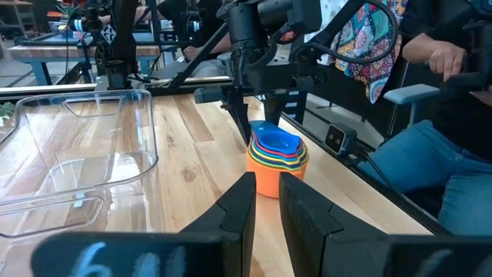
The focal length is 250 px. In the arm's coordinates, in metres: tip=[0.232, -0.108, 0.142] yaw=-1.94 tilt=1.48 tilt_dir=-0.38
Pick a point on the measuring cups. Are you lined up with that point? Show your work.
Measuring cups: pixel (277, 163)
Spot straight below the gripper: below the picture
Gap right in the picture ≈ 0.029 m
Gap up in the picture ≈ 0.178 m
Picture right, in the arm's axes = (cos(yaw), sin(yaw)) = (cos(-1.94), sin(-1.94)) = (-0.361, -0.933)
Picture up, in the arm's axes = (-sin(yaw), cos(yaw)) = (0.933, -0.361)
Move = gap right × picture right + gap up × picture up = 0.029 × (-0.361, -0.933) + 0.178 × (0.933, -0.361) = (0.156, -0.091) m
Target = tip + move = (0.232, -0.108) + (0.156, -0.091) = (0.388, -0.199) m
Length of the move = √(0.156² + (-0.091)²) = 0.181 m
Lined up (within 0.02 m)? 0.181 ≥ 0.02, so no
